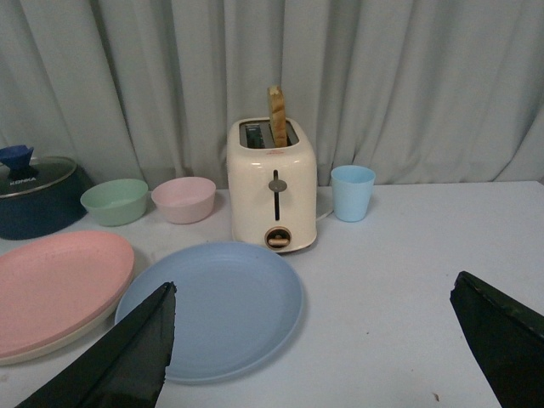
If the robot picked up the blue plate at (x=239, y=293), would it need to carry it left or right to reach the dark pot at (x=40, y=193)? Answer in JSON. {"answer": "left"}
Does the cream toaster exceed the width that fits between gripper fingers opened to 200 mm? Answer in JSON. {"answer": false}
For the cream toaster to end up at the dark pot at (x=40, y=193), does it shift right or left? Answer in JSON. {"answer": "left"}
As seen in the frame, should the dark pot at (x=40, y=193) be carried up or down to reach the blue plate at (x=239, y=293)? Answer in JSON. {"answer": "down"}
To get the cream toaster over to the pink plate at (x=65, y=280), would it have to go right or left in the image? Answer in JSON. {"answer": "left"}
